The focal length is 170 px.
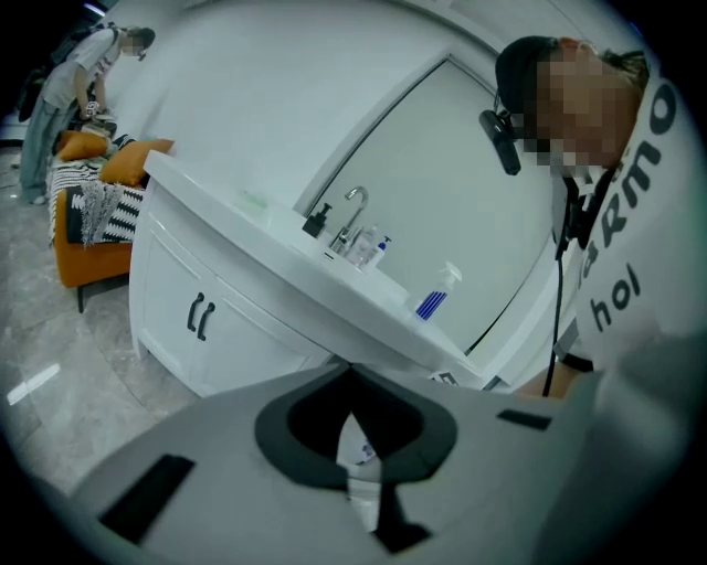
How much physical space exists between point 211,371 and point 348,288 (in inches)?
18.00

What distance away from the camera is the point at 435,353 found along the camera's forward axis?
292mm

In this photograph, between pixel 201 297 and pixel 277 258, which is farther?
pixel 201 297

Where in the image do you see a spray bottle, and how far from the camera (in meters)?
[433, 297], 0.600 meters

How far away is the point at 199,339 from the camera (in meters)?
0.32

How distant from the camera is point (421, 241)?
916 millimetres

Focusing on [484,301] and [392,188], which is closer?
[392,188]

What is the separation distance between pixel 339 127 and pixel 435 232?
0.76 metres

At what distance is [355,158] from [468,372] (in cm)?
105.0

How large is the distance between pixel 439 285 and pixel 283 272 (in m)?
0.57

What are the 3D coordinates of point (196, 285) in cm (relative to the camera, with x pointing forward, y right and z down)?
(28.9, -33.9, 1.0)

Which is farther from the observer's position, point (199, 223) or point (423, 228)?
point (423, 228)

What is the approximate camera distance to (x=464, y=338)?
3.561 ft

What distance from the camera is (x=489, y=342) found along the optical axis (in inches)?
40.28

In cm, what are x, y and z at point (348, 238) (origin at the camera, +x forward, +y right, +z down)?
(64.4, -0.9, -16.6)

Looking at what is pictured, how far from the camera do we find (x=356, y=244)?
2.195 ft

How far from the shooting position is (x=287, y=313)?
30.1 cm

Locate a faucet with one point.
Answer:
(354, 211)

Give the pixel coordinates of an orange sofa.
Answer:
(94,266)

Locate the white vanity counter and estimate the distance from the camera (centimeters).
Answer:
(260, 237), 23.1 centimeters

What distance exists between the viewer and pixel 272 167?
65.3cm

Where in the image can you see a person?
(94, 61)
